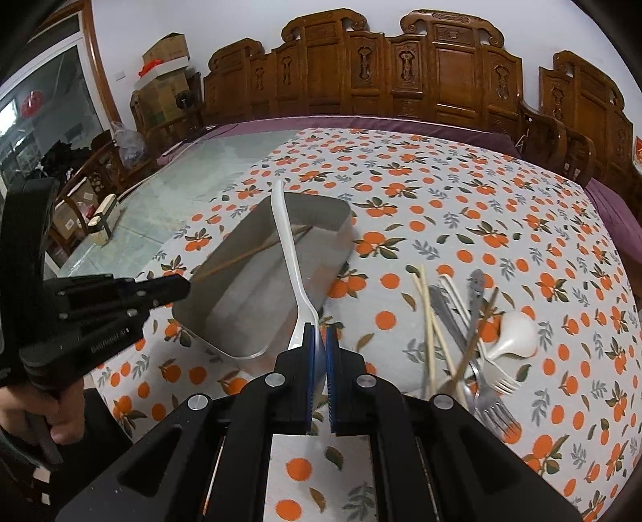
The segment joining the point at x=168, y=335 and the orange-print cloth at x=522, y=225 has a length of 52.2 cm.
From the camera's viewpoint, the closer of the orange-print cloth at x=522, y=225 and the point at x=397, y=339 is the point at x=397, y=339.
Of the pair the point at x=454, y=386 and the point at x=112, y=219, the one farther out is the point at x=112, y=219.
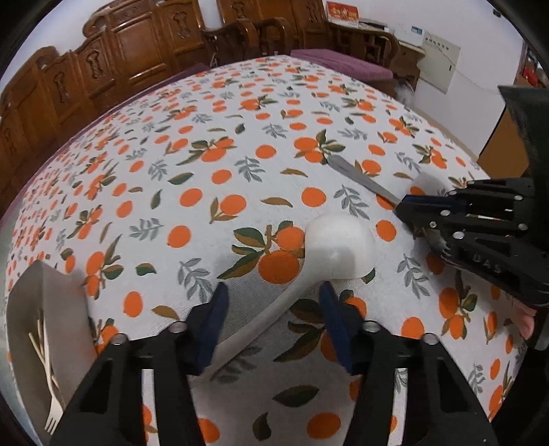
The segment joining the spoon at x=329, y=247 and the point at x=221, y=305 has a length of 7.5 cm.
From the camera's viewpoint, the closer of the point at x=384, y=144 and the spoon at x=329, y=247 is the spoon at x=329, y=247.
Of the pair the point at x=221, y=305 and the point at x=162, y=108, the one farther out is the point at x=162, y=108.
